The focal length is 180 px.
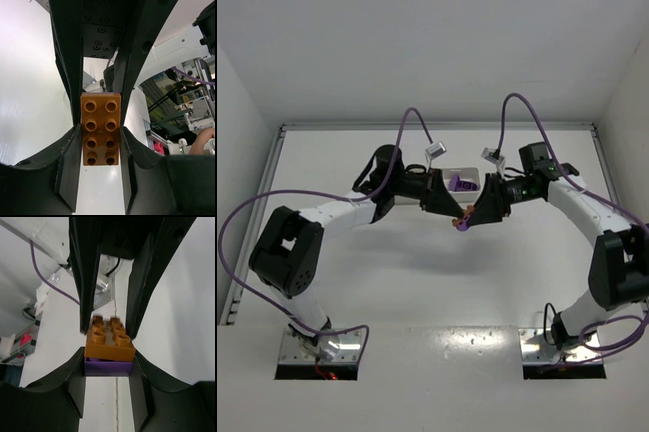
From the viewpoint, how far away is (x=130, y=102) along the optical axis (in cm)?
86.2

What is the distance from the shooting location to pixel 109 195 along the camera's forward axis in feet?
1.588

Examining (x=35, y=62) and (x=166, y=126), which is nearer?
(x=35, y=62)

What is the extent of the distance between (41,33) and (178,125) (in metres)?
3.451

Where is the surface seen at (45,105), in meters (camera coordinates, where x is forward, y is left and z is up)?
(0.413, 0.145, 0.005)

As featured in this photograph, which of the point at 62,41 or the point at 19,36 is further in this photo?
the point at 19,36

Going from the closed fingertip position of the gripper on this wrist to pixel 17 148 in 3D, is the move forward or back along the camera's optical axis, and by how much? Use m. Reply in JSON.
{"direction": "forward", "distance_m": 0.172}

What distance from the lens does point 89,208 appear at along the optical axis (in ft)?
1.344

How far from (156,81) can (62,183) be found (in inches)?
190.00

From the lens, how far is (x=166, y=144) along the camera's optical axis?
1.040 m

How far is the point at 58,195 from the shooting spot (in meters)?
0.074

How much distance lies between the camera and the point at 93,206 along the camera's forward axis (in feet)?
1.390

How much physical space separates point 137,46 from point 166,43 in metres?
0.305

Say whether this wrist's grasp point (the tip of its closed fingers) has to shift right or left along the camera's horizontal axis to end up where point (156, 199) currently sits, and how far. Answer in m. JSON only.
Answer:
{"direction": "right", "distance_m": 0.019}

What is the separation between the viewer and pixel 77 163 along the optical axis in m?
0.117

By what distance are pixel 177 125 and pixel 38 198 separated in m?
3.750

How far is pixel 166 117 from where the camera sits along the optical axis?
328.0cm

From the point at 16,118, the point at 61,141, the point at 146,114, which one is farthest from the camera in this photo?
the point at 146,114

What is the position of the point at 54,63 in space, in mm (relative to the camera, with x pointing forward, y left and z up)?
(488, 149, 123)

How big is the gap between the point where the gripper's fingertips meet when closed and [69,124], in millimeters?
323

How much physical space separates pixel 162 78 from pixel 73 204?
15.714ft

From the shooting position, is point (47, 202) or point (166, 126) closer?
point (47, 202)

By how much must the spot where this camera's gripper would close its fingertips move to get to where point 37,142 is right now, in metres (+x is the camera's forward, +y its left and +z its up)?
(0.211, 0.138, -0.053)

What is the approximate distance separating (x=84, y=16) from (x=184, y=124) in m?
3.645

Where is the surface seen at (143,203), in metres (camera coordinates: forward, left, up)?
(0.062, -0.013, -0.034)

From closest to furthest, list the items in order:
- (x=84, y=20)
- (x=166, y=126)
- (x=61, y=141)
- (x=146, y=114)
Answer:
(x=61, y=141) → (x=84, y=20) → (x=146, y=114) → (x=166, y=126)

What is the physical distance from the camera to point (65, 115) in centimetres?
45.7
